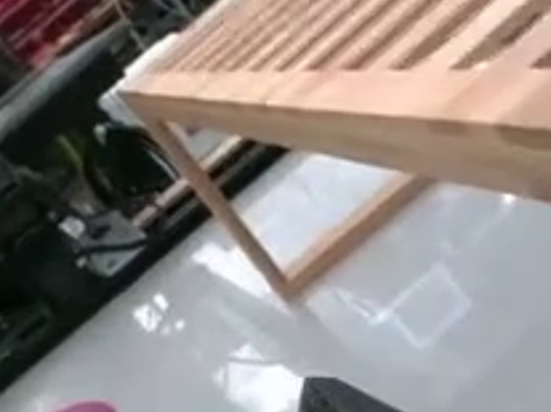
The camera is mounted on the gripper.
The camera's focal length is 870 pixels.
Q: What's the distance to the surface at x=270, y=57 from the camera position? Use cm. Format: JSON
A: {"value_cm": 32.2}
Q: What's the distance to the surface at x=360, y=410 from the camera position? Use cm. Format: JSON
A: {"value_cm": 9.8}
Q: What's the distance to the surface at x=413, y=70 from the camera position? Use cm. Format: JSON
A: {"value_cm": 21.4}
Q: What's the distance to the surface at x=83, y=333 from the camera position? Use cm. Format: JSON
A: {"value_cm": 72.8}
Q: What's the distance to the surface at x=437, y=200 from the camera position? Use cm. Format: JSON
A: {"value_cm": 55.3}
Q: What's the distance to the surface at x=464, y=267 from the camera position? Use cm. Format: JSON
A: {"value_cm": 47.5}
